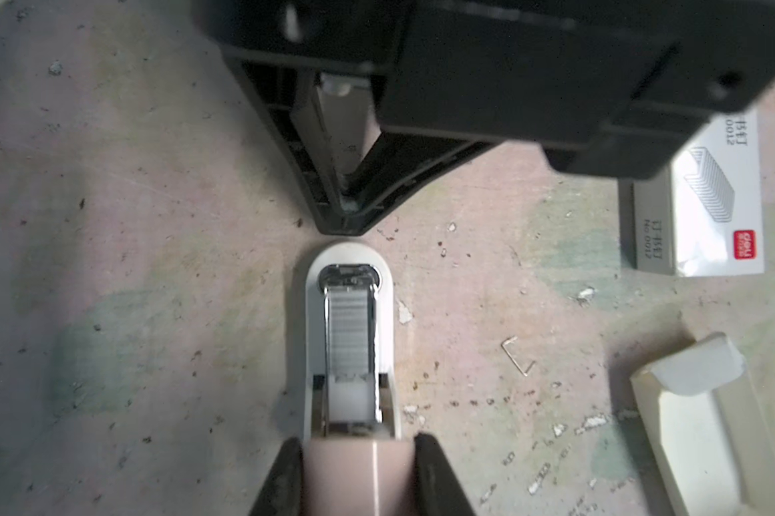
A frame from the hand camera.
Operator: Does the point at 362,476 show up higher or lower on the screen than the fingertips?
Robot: Lower.
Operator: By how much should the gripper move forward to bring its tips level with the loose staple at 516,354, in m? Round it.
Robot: 0.05 m.
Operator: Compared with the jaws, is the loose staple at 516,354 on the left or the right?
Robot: Right.
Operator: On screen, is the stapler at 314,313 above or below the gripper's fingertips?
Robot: Above.
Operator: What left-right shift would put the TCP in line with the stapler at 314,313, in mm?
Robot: Left 12 mm.
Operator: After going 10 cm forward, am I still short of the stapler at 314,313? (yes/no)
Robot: No.
